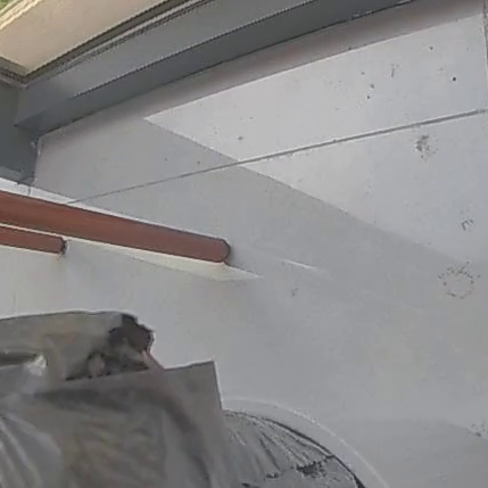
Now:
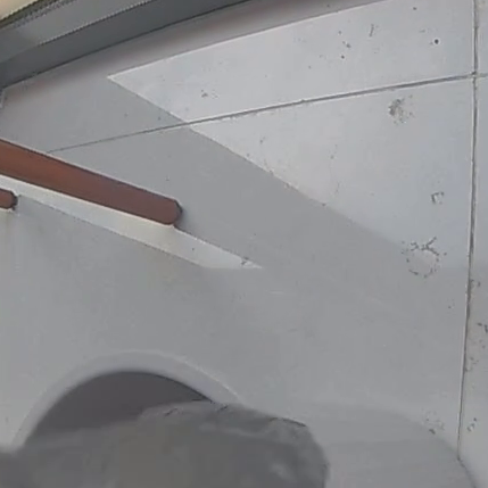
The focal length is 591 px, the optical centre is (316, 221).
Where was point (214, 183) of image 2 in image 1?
[256, 222]
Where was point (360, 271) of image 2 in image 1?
[402, 296]
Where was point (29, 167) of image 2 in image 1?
[76, 220]
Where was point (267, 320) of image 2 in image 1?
[321, 345]
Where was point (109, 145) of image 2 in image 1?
[152, 188]
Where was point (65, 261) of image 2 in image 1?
[121, 300]
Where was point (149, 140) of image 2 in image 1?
[191, 183]
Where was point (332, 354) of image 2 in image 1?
[383, 372]
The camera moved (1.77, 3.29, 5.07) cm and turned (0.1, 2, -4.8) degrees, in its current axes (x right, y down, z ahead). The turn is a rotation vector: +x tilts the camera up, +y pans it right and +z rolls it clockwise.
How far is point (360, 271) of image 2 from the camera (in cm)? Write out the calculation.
In image 1: (402, 296)
Lens distortion: small
With the camera's turn undone = (402, 296) rotated by (-0.1, -2, 4.8) degrees = (374, 303)
Parallax in y = 303 - 271 = 32 px
Pixels from centre = 303 - 221 = 82 px
Depth = (focal length · move down - pixels from centre · move ahead) / parallax = (591 · 3.29 - 82 · 5.07) / 32 = (1944.39 - 415.74) / 32 = 1528.65 / 32 = 47.8 cm
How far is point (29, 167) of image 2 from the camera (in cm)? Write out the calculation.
In image 1: (76, 220)
Lens distortion: too large to triangulate
Estimated depth ≈ 46.6 cm
